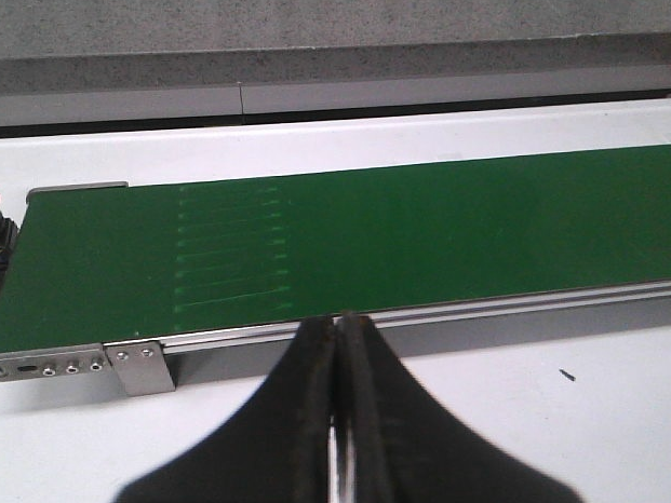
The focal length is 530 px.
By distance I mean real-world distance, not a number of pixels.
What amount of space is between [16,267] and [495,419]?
36.0 cm

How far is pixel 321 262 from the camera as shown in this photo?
1.290 feet

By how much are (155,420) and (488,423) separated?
0.239 m

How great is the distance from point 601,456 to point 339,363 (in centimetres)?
34.7

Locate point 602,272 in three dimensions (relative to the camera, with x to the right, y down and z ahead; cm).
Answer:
(19.6, 1.5, 39.4)

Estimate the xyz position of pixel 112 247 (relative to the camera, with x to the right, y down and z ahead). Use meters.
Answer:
(-0.165, -0.003, 0.395)

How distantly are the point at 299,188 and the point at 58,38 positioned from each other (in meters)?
0.304

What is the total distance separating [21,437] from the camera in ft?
1.219

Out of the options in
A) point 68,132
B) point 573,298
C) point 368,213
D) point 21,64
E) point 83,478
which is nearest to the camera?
point 83,478

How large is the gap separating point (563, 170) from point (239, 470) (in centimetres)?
46.7

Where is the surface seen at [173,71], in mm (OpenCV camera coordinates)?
(-165, -184, 536)

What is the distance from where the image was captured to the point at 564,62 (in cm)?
59.6

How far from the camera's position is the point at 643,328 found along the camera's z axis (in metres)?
0.449

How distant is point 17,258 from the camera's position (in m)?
0.384

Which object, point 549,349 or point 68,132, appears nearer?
point 549,349

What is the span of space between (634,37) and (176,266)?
54.8 cm

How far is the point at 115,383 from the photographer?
0.400 metres

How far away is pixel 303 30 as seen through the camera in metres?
0.553

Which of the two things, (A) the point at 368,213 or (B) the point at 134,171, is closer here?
(A) the point at 368,213

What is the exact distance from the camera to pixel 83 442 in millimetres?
372

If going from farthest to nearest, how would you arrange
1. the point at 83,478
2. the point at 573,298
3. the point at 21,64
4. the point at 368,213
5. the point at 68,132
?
the point at 68,132
the point at 21,64
the point at 368,213
the point at 573,298
the point at 83,478

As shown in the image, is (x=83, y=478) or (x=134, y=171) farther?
(x=134, y=171)

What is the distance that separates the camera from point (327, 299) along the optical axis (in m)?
0.372
